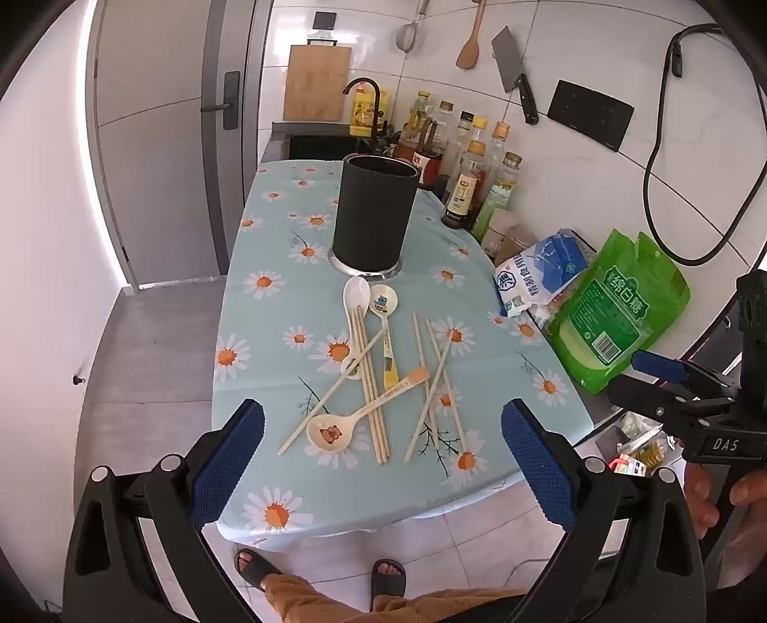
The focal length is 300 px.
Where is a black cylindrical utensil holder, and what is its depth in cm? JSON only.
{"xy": [379, 187], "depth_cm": 34.4}
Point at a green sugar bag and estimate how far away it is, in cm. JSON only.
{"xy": [632, 293], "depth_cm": 29.9}
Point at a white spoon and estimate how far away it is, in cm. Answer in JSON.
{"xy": [329, 431], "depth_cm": 27.4}
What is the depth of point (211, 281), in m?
1.576
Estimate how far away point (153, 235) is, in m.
1.201
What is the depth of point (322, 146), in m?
1.095
